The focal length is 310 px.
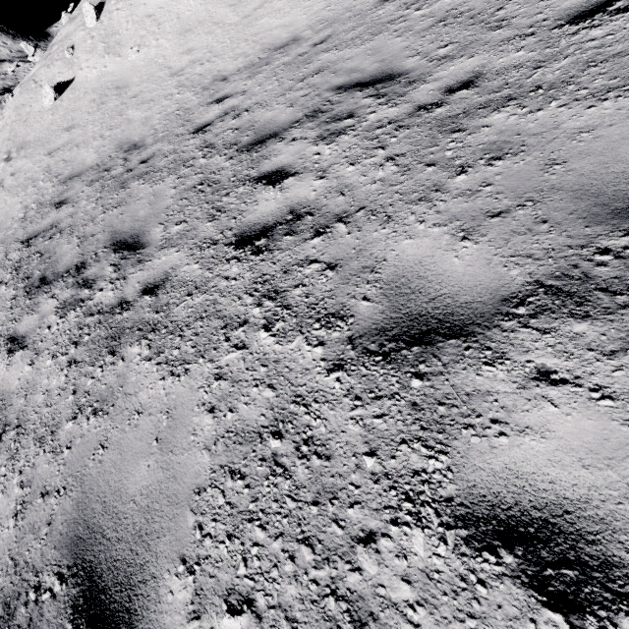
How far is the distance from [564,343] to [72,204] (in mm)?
8373

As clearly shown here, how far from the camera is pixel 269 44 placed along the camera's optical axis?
7.28 metres

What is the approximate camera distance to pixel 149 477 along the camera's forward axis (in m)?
2.26

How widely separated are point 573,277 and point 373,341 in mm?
1182

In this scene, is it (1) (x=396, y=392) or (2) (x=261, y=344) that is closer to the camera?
(1) (x=396, y=392)

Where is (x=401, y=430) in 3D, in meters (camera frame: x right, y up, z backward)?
(0.48, -0.64, -1.74)

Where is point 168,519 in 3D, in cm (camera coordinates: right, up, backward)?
(-94, -131, -202)

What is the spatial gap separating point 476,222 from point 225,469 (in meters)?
2.44

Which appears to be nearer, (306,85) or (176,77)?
(306,85)

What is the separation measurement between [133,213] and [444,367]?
531cm

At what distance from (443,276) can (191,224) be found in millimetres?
3370

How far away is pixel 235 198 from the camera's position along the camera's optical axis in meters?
4.12

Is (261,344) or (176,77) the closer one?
(261,344)

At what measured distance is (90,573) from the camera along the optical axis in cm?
202

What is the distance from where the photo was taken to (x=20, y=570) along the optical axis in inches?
88.4

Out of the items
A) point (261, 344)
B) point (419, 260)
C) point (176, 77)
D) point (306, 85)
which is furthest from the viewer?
point (176, 77)

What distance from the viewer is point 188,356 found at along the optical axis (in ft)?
9.26

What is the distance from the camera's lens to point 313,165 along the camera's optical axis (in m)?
3.77

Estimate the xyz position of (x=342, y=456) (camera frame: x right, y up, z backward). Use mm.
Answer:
(161, -816, -1807)

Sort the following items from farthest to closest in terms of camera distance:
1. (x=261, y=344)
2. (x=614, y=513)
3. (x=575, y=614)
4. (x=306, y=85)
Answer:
(x=306, y=85), (x=261, y=344), (x=614, y=513), (x=575, y=614)

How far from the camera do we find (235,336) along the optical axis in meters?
2.72

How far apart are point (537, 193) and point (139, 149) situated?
7.69 meters

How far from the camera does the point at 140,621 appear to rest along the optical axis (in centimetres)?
174
